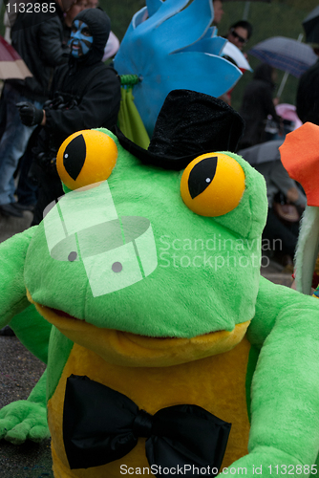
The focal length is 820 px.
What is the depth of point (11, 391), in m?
2.17
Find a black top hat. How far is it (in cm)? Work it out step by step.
Pixel: (188, 130)
Edge pixels: (128, 150), (238, 114)
Span in pixels = √((238 - 128)² + (150 - 114)²) = 116 px
Actual span ≈ 23.8 cm
Depth = focal length · actual span / span in pixels = 820 · 23.8 / 116 = 168.2 cm
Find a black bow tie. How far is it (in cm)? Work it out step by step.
Pixel: (124, 424)
Edge pixels: (63, 417), (225, 445)
Span in pixels = √((225 - 63)² + (445 - 417)²) = 164 px
Actual span ≈ 32.2 cm
Depth = focal length · actual span / span in pixels = 820 · 32.2 / 164 = 161.0 cm
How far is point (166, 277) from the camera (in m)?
1.49
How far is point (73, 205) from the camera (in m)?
1.61
